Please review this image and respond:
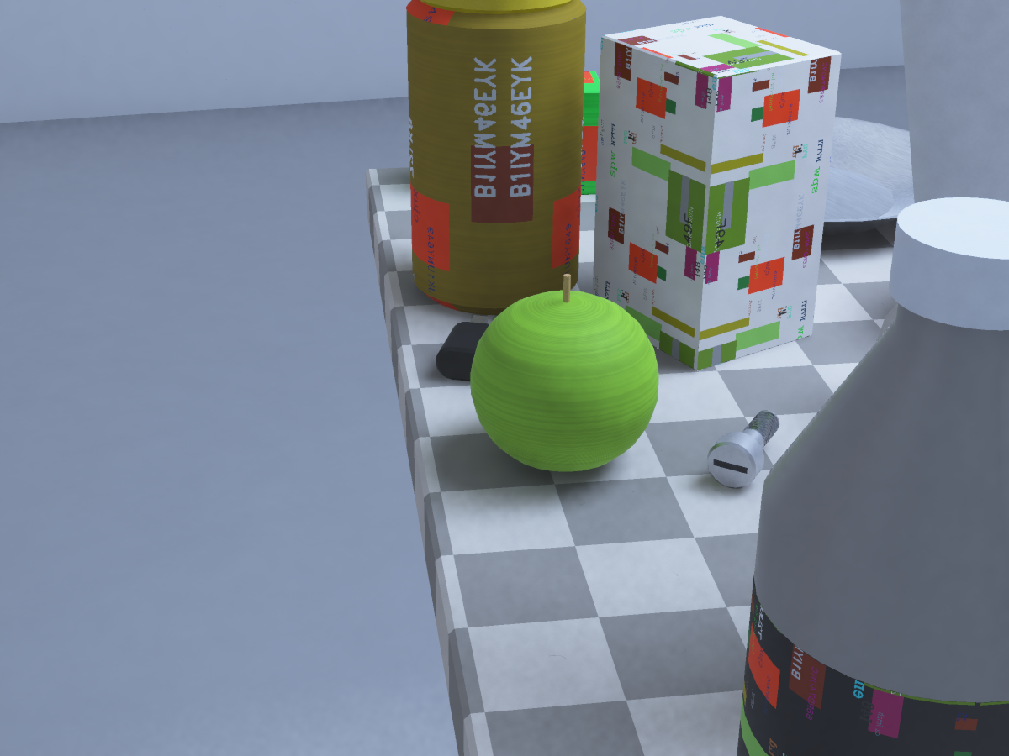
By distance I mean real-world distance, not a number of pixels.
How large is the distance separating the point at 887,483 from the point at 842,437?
1.4 centimetres

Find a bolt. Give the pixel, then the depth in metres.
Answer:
(742, 452), 0.551 metres

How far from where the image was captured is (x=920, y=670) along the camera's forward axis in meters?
0.270

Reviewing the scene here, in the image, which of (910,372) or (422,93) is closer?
(910,372)

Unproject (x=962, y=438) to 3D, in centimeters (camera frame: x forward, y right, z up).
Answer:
(26.5, 7.9, -1.1)

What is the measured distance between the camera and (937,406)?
10.49 inches

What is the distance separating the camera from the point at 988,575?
26.3 centimetres

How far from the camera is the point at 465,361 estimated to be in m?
0.631

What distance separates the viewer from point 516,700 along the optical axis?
451 mm

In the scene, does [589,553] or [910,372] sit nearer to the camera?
[910,372]

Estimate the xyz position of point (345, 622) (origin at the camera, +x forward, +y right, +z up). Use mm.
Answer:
(1686, -175, -269)

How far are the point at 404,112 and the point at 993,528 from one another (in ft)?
10.531

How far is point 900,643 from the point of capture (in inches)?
10.61

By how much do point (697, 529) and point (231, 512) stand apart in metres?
1.417

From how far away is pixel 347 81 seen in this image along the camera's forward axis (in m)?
3.455

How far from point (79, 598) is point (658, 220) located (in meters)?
1.250

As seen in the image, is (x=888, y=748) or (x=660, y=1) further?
(x=660, y=1)

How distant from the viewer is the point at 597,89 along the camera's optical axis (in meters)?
0.818
